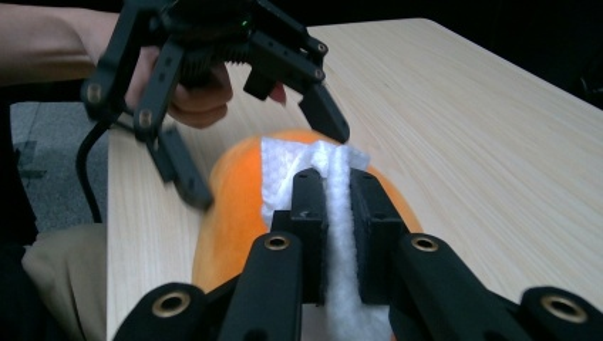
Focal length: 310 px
> Where along the depth axis is the spot at column 74, row 66, counting from the camera, in mm? No need to be exact. Number only.
240
> How far off is the spot at column 67, row 223 from the spot at column 393, row 124, in mm? No need to be exact. Number only.
1173
> camera to the spot at column 381, row 169 distance pls
(Unit: mm) No need to be exact. Number only.
305
> Is the spot at column 509, row 175 out past 160 millimeters from the camera? Return a boolean.
True
> How far is the spot at column 509, row 175 away from the spot at column 413, row 320, in mm? No need to be exact. Number only.
314
> From the camera, how far is the spot at column 16, row 56, in mm? No need to be exact. Number only.
235
